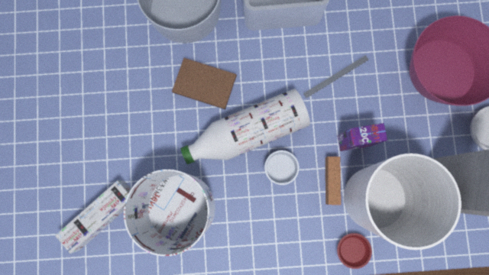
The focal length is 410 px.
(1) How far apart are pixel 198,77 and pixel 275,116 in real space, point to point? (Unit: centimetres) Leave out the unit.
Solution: 16.1
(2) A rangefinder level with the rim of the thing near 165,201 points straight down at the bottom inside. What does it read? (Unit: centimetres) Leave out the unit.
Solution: 12.9
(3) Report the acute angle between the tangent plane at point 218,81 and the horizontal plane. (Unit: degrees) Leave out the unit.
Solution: 0
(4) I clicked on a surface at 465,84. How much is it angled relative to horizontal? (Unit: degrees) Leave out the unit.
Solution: 0
